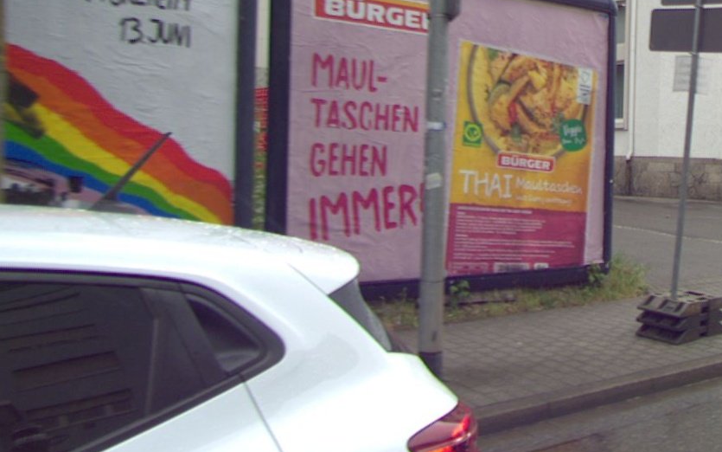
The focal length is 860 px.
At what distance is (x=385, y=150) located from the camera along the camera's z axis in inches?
290

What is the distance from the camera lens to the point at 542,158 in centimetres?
825

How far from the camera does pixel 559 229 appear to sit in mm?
8398

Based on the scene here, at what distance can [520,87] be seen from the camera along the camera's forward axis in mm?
8010

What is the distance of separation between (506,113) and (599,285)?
211 centimetres

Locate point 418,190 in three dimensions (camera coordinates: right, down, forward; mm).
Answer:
(520, -297, 7543)

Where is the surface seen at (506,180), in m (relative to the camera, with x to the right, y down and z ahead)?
(1.38, -0.41, 8.02)

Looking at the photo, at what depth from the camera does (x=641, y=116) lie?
25052 millimetres

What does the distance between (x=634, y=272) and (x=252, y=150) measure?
4724mm

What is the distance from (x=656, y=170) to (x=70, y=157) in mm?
21331

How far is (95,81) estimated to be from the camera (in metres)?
6.19

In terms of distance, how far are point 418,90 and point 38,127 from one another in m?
3.01

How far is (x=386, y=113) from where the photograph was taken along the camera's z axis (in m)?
7.33

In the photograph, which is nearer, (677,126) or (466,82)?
(466,82)

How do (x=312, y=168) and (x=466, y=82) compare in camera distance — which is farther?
(x=466, y=82)

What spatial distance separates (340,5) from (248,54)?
0.92 m

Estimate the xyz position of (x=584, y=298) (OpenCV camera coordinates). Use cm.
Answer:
(222, 70, 834)

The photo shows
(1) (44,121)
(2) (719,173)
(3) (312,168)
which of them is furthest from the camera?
(2) (719,173)

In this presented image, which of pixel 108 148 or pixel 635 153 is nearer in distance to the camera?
pixel 108 148

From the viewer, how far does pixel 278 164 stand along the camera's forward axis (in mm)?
6778

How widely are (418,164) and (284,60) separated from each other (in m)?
1.51

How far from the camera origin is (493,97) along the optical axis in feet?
25.9

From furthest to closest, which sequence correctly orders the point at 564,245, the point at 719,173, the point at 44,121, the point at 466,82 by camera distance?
the point at 719,173
the point at 564,245
the point at 466,82
the point at 44,121
